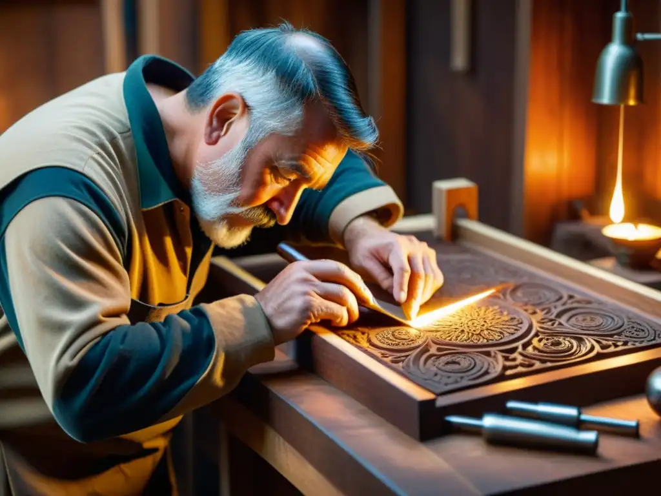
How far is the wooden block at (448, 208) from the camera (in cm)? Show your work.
Edges: (450, 178), (450, 240)
Real size across the view ≈ 15.2 cm
Size in pixels = 240 − 178 = 62 px
Focal length ≈ 920 px
Distance = focal length × real size ÷ size in pixels = 920 × 15.2 ÷ 62 = 225.5 cm
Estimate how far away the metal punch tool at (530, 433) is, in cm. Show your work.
Edges: (445, 421), (598, 441)
Real size across the view ≈ 22.5 cm
Size in pixels = √((598 − 445)² + (441 − 421)²) = 154 px
Distance = focal length × real size ÷ size in pixels = 920 × 22.5 ÷ 154 = 134.4 cm
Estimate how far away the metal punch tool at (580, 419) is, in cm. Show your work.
Edges: (505, 403), (639, 430)
Real size across the view ≈ 20.5 cm
Size in pixels = √((639 − 505)² + (430 − 403)²) = 137 px
Distance = focal length × real size ÷ size in pixels = 920 × 20.5 ÷ 137 = 137.7 cm
